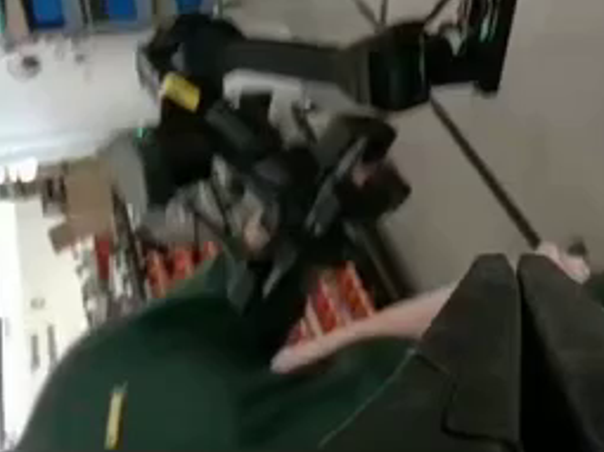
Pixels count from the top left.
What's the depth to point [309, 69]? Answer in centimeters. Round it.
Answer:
approximately 78 centimeters
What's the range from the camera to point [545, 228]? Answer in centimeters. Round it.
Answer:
approximately 245 centimeters
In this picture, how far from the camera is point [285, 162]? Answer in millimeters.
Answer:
approximately 706 millimeters
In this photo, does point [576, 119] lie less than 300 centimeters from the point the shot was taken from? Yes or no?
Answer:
yes
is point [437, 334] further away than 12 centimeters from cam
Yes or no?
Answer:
no
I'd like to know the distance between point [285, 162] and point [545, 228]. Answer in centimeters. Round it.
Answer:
approximately 193 centimeters
